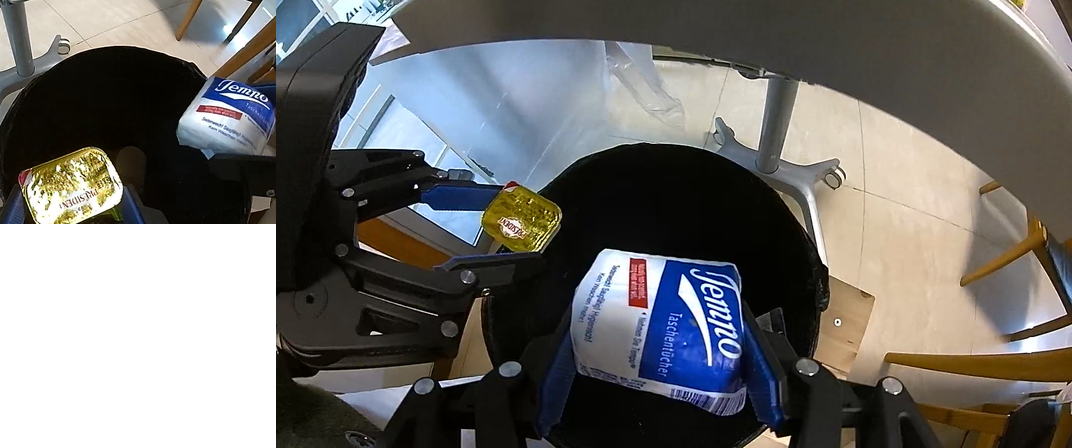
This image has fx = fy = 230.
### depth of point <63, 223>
93 millimeters

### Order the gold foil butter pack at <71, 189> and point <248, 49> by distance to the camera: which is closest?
the gold foil butter pack at <71, 189>

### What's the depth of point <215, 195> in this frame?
221 millimeters

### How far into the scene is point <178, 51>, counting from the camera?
1228 millimeters

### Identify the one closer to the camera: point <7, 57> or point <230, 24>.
point <7, 57>

